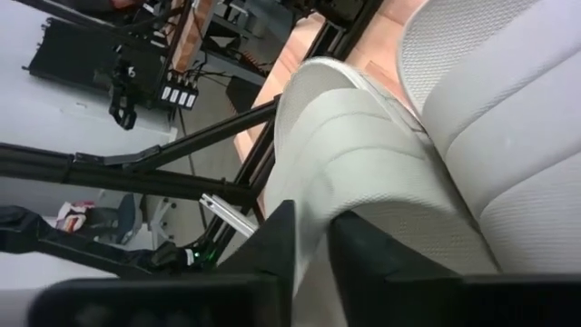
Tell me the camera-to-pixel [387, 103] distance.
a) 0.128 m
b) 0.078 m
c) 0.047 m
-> a
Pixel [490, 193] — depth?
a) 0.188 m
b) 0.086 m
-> b
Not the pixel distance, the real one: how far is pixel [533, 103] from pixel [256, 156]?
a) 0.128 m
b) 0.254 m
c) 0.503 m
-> c
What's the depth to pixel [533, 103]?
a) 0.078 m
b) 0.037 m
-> a
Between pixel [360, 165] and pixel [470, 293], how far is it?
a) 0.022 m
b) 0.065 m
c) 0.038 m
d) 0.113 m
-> b
